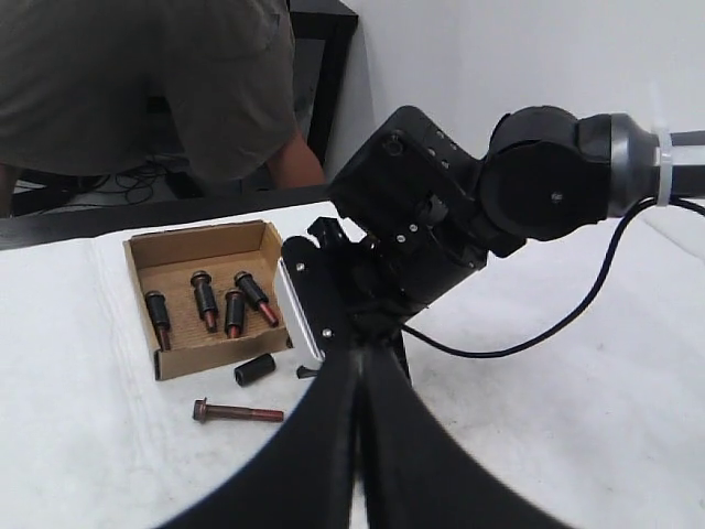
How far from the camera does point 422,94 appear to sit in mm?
1299

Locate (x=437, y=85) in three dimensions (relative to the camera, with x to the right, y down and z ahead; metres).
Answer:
(0.192, -0.354, 1.242)

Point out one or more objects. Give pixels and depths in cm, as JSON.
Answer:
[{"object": "box", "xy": [198, 246], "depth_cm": 58.6}]

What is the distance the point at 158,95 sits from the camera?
1019 millimetres

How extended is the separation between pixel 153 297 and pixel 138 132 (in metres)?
0.68

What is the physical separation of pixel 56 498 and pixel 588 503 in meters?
0.41

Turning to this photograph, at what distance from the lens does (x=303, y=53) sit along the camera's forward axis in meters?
1.64

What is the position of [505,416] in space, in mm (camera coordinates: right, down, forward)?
(142, 164, 513)

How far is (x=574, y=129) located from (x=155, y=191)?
5.362 feet

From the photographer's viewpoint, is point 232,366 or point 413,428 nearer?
point 413,428

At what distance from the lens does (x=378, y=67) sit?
1.45m

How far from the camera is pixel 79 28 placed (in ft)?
2.84

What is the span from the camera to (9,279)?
0.52 m

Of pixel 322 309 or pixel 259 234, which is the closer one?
pixel 322 309

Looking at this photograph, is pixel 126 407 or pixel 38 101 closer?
pixel 126 407

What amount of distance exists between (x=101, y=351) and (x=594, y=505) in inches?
17.35

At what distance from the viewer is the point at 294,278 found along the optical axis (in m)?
0.32

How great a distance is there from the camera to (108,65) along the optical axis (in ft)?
3.03
